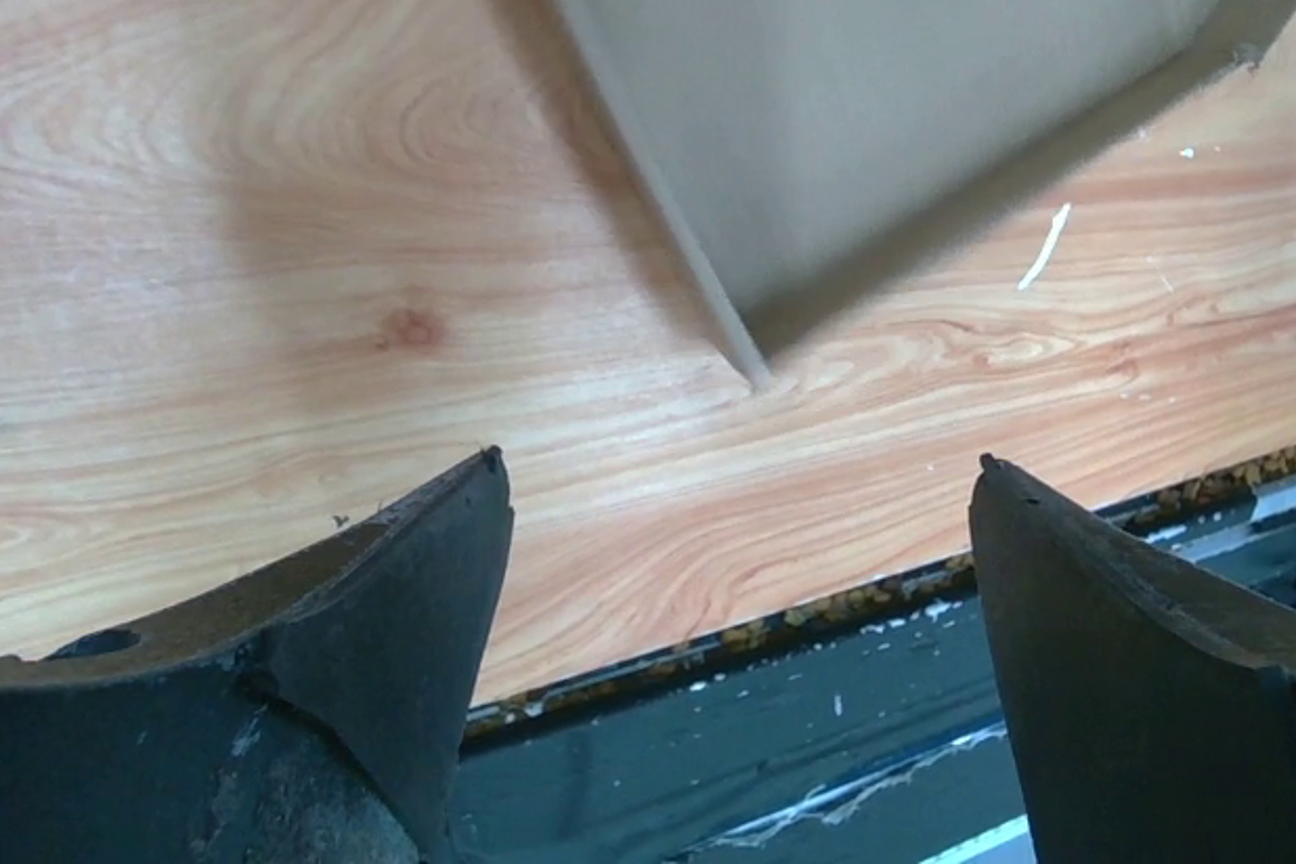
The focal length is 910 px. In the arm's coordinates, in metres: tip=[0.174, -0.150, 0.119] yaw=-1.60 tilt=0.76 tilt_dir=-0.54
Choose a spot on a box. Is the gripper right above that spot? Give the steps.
Box: pixel (883, 30)
Going straight down, the gripper lands at: (565, 340)
Offset right in the image ≈ 0.094 m
Offset up in the image ≈ 0.087 m
Image right, in the arm's axes = (cos(yaw), sin(yaw)) = (cos(-1.60), sin(-1.60)) = (-0.029, -1.000)
Image up, in the arm's axes = (-sin(yaw), cos(yaw)) = (1.000, -0.029)
Move = offset right · image right + offset up · image up = 0.094 · (-0.029, -1.000) + 0.087 · (1.000, -0.029) = (0.084, -0.097) m
Goal = tip + move = (0.174, -0.150) + (0.084, -0.097) = (0.258, -0.247) m
Distance to move = √(0.084² + (-0.097)²) = 0.128 m
Lined up (within 0.02 m)? 0.128 ≥ 0.02, so no
